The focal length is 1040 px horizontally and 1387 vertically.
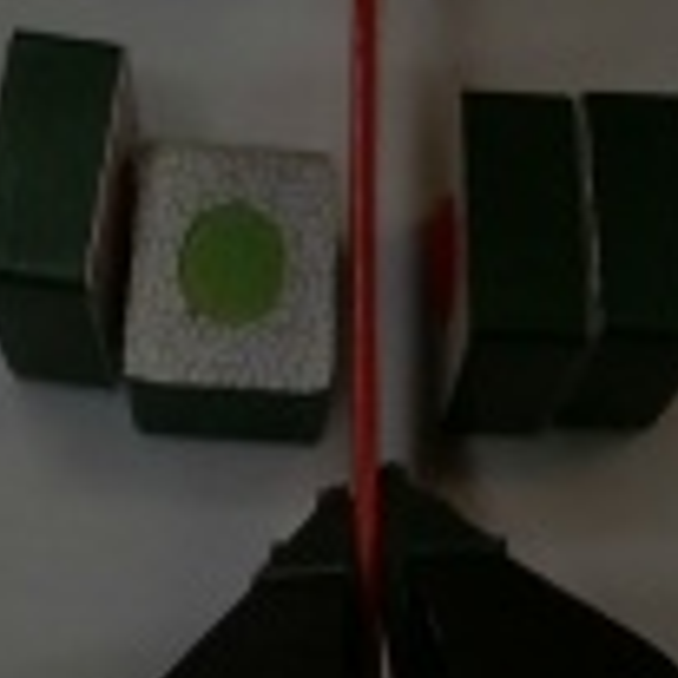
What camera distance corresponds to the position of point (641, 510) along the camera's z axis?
0.667ft

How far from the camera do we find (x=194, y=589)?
0.633 feet

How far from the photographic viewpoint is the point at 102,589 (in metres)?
0.192

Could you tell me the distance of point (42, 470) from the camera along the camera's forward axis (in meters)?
0.197

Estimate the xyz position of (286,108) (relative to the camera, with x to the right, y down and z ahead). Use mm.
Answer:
(-11, -37, 220)

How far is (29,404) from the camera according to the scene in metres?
0.200

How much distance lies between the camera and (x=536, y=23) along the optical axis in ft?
0.759

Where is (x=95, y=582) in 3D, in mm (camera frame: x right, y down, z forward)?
(-45, 34, 192)

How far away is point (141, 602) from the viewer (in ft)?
0.629

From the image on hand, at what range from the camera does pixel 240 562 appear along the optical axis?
0.195 m

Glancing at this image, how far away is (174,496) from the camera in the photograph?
0.647 feet
